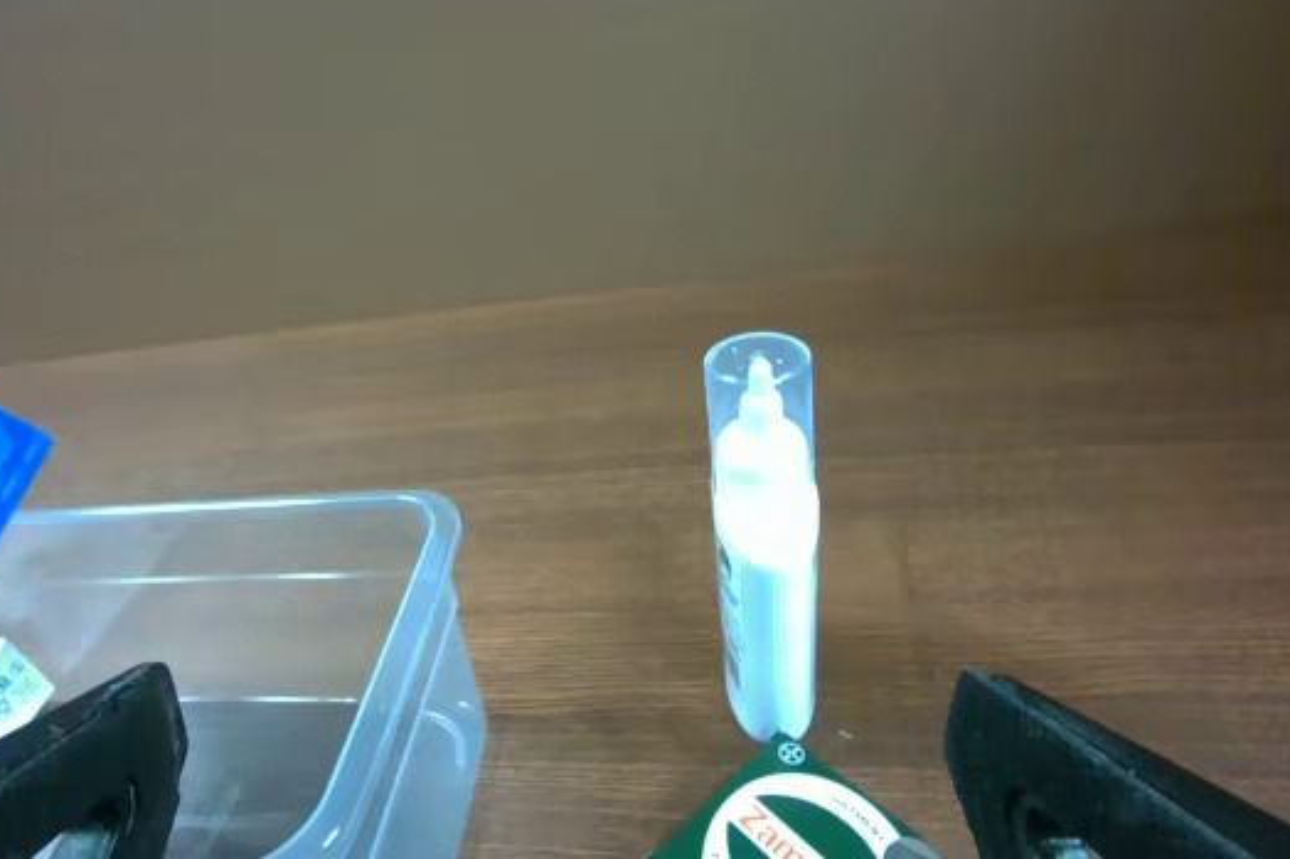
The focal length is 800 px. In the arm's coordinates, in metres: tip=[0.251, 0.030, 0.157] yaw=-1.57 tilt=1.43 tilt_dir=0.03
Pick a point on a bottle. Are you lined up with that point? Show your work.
Bottle: pixel (759, 363)
Spot straight below the gripper: below the picture
Offset right in the picture ~ 0.040 m
Offset up in the picture ~ 0.124 m
Picture right, in the arm's axes = (cos(yaw), sin(yaw)) = (cos(-1.57), sin(-1.57)) = (0.001, -1.000)
Picture up, in the arm's axes = (-sin(yaw), cos(yaw)) = (1.000, 0.001)
Move = offset right * picture right + offset up * picture up = 0.040 * (0.001, -1.000) + 0.124 * (1.000, 0.001) = (0.124, -0.040) m
New position = tip + move = (0.251, 0.030) + (0.124, -0.040) = (0.375, -0.010) m
Distance to move = sqrt(0.124**2 + (-0.040)**2) = 0.130 m
Lined up (within 0.02 m)? 0.130 >= 0.02, so no
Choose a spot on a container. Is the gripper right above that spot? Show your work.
Container: pixel (284, 596)
Spot straight below the gripper: below the picture
Offset right in the picture ~ -0.136 m
Offset up in the picture ~ 0.153 m
Picture right, in the arm's axes = (cos(yaw), sin(yaw)) = (cos(-1.57), sin(-1.57)) = (0.001, -1.000)
Picture up, in the arm's axes = (-sin(yaw), cos(yaw)) = (1.000, 0.001)
Move = offset right * picture right + offset up * picture up = -0.136 * (0.001, -1.000) + 0.153 * (1.000, 0.001) = (0.153, 0.136) m
New position = tip + move = (0.251, 0.030) + (0.153, 0.136) = (0.404, 0.166) m
Distance to move = sqrt(0.153**2 + 0.136**2) = 0.205 m
Lined up (within 0.02 m)? 0.205 >= 0.02, so no
